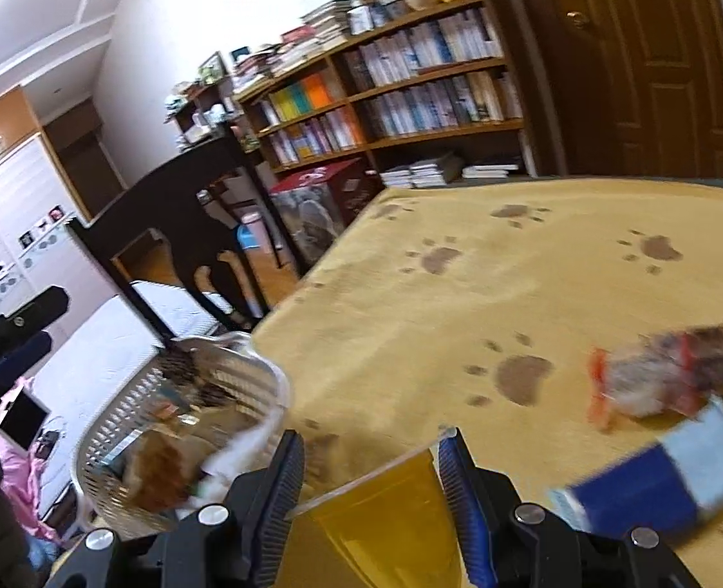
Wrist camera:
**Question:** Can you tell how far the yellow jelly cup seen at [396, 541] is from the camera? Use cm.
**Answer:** about 9.2 centimetres

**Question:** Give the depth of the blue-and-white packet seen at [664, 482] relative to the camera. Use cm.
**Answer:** about 13.9 centimetres

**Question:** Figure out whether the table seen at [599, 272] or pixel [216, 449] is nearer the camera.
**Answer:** pixel [216, 449]

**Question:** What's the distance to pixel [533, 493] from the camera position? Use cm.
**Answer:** about 18.6 centimetres

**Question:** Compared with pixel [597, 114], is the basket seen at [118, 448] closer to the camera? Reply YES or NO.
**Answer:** YES

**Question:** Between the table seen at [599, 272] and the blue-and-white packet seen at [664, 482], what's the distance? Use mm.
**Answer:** about 201 millimetres

